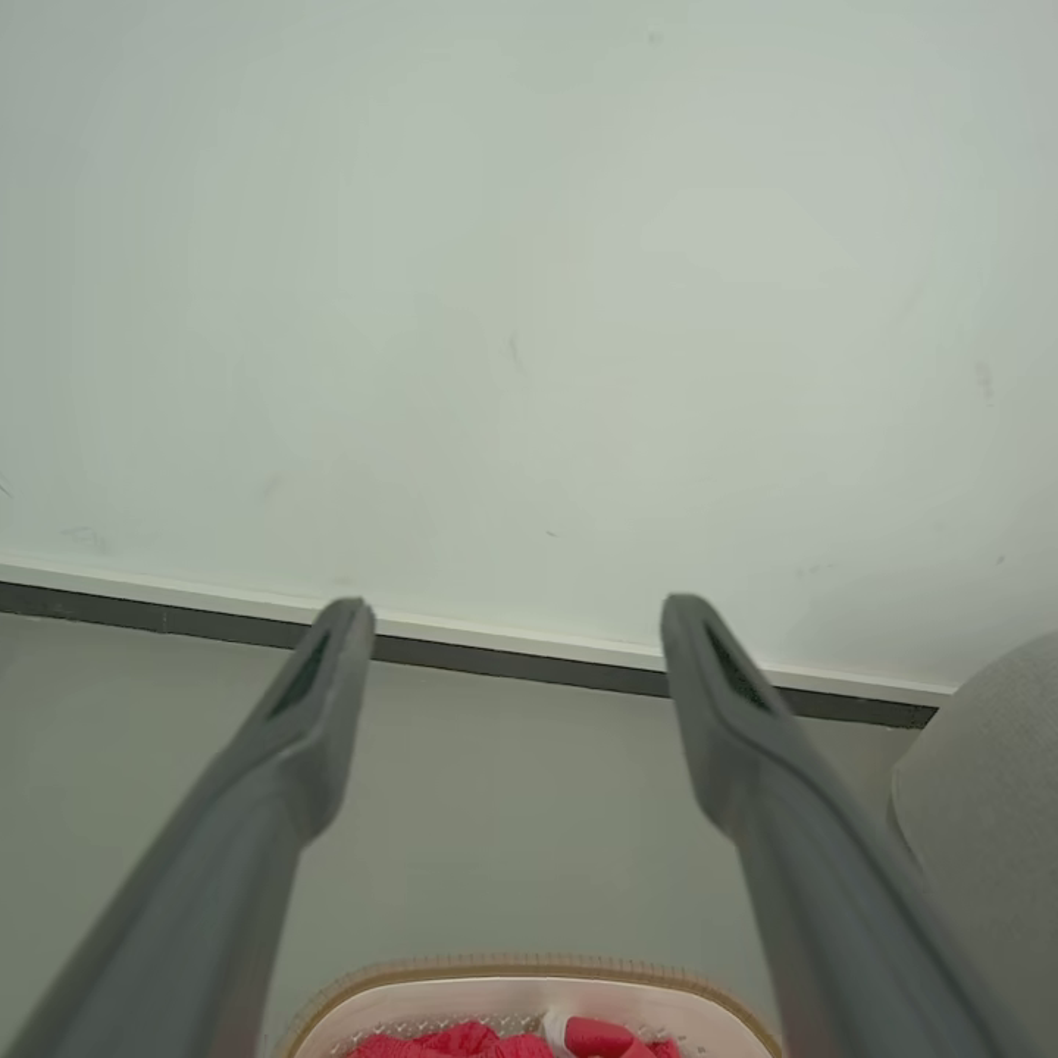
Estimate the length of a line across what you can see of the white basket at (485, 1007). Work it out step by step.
Physical size ≈ 25.7 cm
Edge pixels: (307, 1007), (744, 1007)
Size in pixels = 744 − 307 = 437 px
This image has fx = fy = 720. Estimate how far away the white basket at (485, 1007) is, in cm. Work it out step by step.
Depth = focal length × physical size / size in pixels = 720 × 25.7 / 437 = 42.3 cm
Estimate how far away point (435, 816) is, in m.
0.673
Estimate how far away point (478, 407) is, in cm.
66.3
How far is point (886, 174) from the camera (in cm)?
56.1
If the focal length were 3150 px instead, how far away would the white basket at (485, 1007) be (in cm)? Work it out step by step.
Depth = focal length × physical size / size in pixels = 3150 × 25.7 / 437 = 185.3 cm
